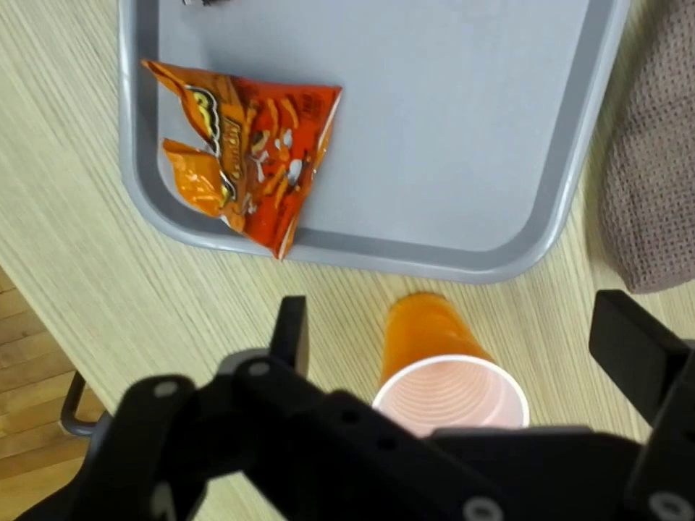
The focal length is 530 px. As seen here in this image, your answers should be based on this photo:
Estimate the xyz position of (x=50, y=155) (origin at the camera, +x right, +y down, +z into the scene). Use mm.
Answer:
(-205, -73, 366)

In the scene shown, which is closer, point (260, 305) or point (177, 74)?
point (177, 74)

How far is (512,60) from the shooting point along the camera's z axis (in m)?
0.340

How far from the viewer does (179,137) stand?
36.0 cm

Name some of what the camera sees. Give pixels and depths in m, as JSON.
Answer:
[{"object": "tray", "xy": [418, 144], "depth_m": 0.361}, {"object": "orange-red snack bag", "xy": [266, 151], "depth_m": 0.315}, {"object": "cup", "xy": [421, 326], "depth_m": 0.342}]

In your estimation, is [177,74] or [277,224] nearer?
[177,74]

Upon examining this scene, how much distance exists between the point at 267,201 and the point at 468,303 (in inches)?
6.99

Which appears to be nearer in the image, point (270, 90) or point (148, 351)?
point (270, 90)

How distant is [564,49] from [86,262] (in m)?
0.366

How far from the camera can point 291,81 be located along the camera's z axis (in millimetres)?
346

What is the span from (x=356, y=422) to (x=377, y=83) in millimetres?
294

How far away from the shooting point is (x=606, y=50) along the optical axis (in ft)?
1.066

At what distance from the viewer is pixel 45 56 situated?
34.2 cm

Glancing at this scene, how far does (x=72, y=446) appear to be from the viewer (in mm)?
1359

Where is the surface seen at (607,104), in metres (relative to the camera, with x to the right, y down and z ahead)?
(0.174, -0.105, 0.353)

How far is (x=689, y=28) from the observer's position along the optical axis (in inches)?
11.96

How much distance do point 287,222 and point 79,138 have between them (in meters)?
0.155

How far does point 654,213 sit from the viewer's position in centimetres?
34.2
